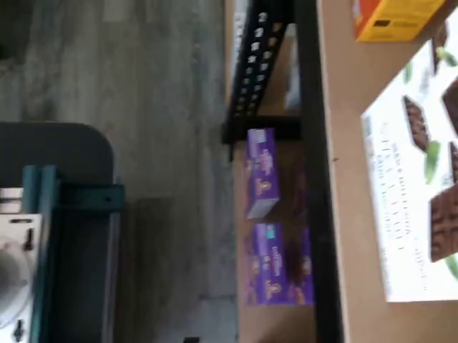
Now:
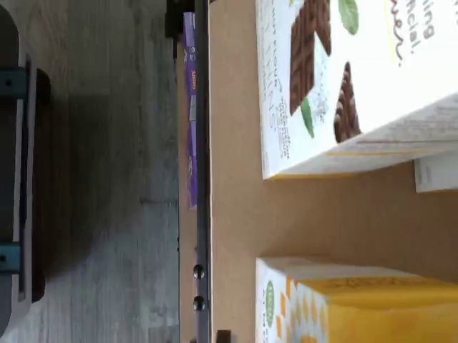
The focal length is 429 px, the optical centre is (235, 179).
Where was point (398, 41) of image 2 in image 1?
out of view
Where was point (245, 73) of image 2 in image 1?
[364, 214]
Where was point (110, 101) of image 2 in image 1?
[172, 202]
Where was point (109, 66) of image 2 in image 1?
[172, 171]
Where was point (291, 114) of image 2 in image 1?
[432, 261]
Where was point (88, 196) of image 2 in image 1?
[150, 292]
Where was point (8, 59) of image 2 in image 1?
[105, 176]
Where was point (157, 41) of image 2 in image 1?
[214, 148]
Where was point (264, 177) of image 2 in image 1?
[389, 300]
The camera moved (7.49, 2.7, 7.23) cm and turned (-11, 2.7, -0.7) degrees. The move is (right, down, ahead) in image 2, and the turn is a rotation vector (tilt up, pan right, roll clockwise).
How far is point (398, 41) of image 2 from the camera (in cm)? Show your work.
Match in image 1: out of view, so can't triangulate
Estimated depth ≈ 9.8 cm
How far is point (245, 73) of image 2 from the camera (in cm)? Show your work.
Match in image 1: (364, 214)
Lens distortion: small
Corrected for the turn = (364, 214) rotated by (11, -2.7, 0.7) degrees = (343, 133)
Parallax in x = 343 − 245 = 98 px
Pixels from centre = 343 − 235 = 108 px
Depth = (focal length × move right − pixels from centre × move ahead) ÷ parallax = (429 × 7.49 − 108 × 7.23) ÷ 98 = (3213.21 − 780.84) ÷ 98 = 2432.37 ÷ 98 = 24.8 cm
